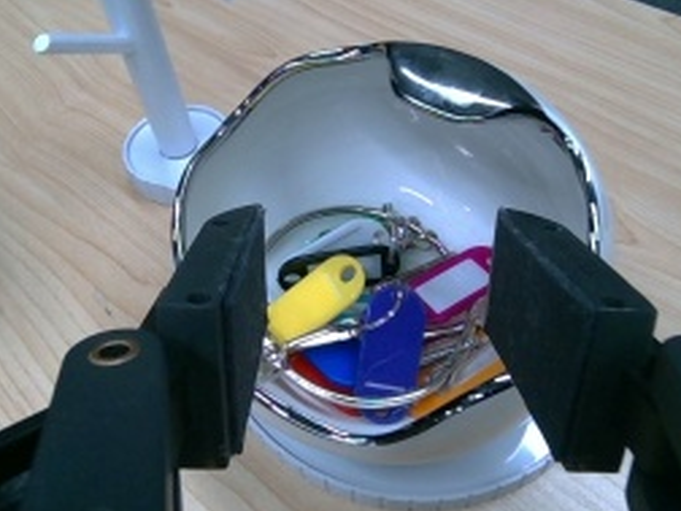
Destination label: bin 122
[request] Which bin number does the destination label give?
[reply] The destination label gives bin 122.
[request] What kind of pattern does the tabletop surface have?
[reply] Light wood grain
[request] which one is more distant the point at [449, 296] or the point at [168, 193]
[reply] the point at [168, 193]
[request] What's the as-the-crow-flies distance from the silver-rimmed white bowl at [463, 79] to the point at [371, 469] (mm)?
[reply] approximately 134 mm
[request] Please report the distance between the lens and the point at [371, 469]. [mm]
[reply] approximately 209 mm
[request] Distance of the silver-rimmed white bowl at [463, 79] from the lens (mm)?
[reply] approximately 166 mm
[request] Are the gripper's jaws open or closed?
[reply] The gripper's jaws are open.
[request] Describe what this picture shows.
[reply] A black gripper is over a white bowl with a shiny silver rim that holds colourful key tags and metal rings, with a white stand beside it on a wood-grain surface.
